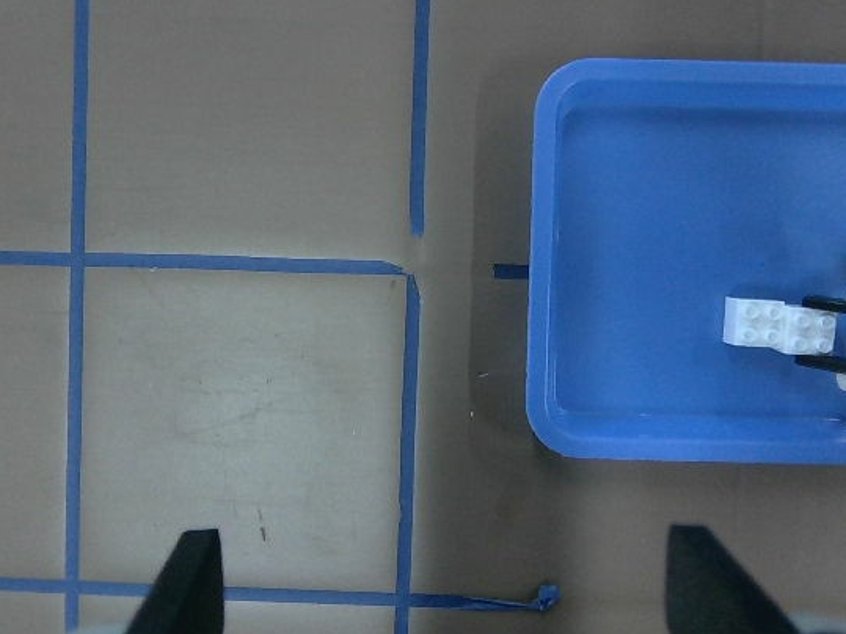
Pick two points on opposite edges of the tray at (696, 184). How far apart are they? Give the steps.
Physical size ≈ 25.3 cm
Edge pixels: (707, 459), (716, 63)
Size in pixels = √((716 − 707)² + (459 − 63)²) = 396 px
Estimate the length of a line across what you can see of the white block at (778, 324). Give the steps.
Physical size ≈ 3.1 cm
Edge pixels: (775, 348), (782, 302)
Size in pixels = √((782 − 775)² + (348 − 302)²) = 47 px
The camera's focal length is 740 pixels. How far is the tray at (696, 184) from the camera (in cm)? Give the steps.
Depth = focal length × physical size ÷ size in pixels = 740 × 25.3 ÷ 396 = 47.3 cm
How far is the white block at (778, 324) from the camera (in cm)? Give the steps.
Depth = focal length × physical size ÷ size in pixels = 740 × 3.1 ÷ 47 = 48.8 cm
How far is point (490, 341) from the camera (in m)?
0.518
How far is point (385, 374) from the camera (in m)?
0.520
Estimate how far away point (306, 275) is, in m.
0.513
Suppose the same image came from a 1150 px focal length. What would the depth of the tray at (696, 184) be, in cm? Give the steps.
Depth = focal length × physical size ÷ size in pixels = 1150 × 25.3 ÷ 396 = 73.5 cm
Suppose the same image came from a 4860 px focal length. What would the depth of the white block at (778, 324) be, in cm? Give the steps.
Depth = focal length × physical size ÷ size in pixels = 4860 × 3.1 ÷ 47 = 320.6 cm
